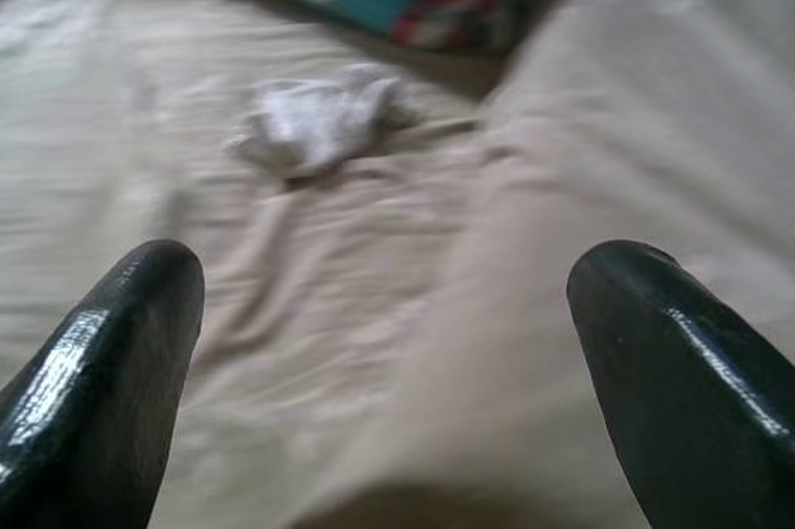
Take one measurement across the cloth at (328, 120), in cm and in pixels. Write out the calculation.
Physical span: about 19.3 cm
Endpoints: (232, 139), (411, 105)
Span in the image = sqrt((411 - 232)^2 + (139 - 105)^2) = 182 px
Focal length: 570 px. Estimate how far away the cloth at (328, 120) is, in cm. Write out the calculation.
Depth = focal length * physical span / span in the image = 570 * 19.3 / 182 = 60.4 cm
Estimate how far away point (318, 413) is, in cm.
37.1
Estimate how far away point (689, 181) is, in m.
0.355
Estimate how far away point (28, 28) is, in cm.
77.1
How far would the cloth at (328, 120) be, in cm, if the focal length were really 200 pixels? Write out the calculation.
Depth = focal length * physical span / span in the image = 200 * 19.3 / 182 = 21.2 cm
